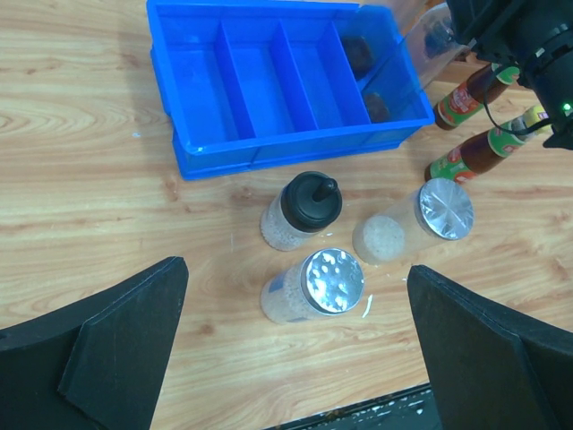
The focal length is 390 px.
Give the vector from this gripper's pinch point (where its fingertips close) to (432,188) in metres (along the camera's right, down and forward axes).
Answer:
(0.150, -0.048, 0.250)

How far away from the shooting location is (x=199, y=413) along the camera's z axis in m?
0.404

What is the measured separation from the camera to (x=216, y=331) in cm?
43.5

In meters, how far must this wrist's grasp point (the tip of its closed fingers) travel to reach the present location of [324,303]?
0.187

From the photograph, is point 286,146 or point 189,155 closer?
point 189,155

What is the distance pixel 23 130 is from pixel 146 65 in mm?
165

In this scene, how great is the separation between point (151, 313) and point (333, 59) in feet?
1.744

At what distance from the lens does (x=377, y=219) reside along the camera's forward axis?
480mm

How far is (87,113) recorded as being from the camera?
46.2cm

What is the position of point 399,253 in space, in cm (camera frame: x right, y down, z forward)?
(13.8, 4.8, 46.6)

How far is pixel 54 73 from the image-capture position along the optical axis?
0.463 metres

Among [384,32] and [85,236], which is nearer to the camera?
[85,236]

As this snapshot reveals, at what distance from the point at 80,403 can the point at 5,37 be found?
21.09 inches

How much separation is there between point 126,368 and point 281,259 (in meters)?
0.389

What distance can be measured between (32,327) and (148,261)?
36.8 centimetres

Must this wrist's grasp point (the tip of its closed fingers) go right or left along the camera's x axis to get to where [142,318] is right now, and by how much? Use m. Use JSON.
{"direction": "left", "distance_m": 0.044}

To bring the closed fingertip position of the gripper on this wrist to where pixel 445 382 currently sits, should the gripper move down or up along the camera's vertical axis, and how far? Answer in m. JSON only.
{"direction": "down", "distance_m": 0.028}

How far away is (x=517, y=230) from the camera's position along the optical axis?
635 millimetres

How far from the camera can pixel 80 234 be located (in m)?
0.420

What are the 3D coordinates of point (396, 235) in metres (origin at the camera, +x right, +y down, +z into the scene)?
(0.127, 0.023, 0.442)

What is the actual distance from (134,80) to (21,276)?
26.5cm

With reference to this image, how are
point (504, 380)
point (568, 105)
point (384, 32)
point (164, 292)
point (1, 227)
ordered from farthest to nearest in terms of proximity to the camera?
point (384, 32) → point (1, 227) → point (568, 105) → point (164, 292) → point (504, 380)

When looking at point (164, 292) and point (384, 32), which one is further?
point (384, 32)

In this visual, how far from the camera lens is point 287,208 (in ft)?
1.300

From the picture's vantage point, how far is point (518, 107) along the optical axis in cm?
73.7

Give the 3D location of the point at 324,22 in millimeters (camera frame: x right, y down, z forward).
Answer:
(54, -273, 548)

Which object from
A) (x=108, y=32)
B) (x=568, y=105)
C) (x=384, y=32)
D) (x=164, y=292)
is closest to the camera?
(x=164, y=292)
